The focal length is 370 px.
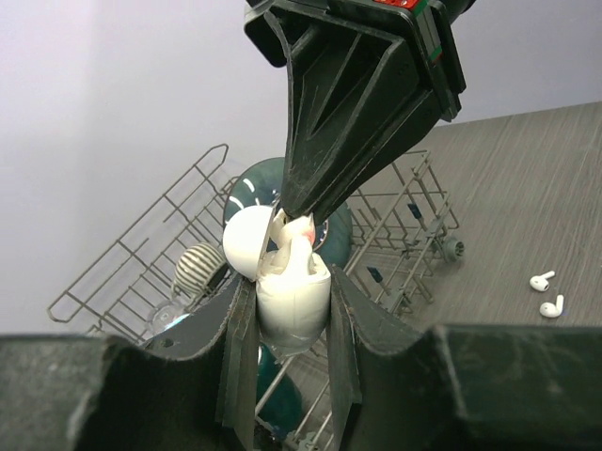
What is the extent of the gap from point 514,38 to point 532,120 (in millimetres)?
149

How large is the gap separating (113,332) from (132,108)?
1.355 ft

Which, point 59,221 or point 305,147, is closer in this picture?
point 305,147

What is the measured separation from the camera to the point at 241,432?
0.292ft

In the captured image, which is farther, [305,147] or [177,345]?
[305,147]

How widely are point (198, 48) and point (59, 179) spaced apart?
373mm

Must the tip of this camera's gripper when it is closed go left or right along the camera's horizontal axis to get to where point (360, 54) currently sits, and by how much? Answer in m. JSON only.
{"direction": "right", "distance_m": 0.028}

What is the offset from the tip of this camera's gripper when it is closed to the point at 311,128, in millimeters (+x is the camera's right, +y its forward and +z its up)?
(8, 14, 62)

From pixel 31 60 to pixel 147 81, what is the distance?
0.177 meters

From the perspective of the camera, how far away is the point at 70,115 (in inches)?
24.14

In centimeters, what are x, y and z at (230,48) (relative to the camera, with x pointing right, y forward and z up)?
(-15.4, 79.5, 38.8)

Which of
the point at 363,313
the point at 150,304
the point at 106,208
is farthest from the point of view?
the point at 150,304

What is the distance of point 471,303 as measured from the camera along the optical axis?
0.445m

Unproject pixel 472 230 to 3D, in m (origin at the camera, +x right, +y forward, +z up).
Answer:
(0.248, 0.533, -0.005)

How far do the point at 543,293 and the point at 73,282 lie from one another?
70.0 cm

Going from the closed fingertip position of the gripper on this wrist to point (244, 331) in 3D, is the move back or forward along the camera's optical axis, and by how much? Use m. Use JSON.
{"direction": "back", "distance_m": 0.056}

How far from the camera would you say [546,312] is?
38.1 centimetres

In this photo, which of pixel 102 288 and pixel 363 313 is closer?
pixel 363 313

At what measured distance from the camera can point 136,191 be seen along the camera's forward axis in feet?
2.266

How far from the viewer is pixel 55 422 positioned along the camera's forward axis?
0.097ft

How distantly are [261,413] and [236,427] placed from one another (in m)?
0.334

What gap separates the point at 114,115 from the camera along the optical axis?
657 millimetres

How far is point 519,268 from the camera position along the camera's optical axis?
0.447 meters

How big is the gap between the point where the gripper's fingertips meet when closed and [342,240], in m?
0.418

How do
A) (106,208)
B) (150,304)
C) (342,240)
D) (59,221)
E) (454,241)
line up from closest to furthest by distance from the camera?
(454,241)
(342,240)
(59,221)
(106,208)
(150,304)

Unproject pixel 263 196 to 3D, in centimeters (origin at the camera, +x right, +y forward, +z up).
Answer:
(-5.4, 52.0, 4.3)

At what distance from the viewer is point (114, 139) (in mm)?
660
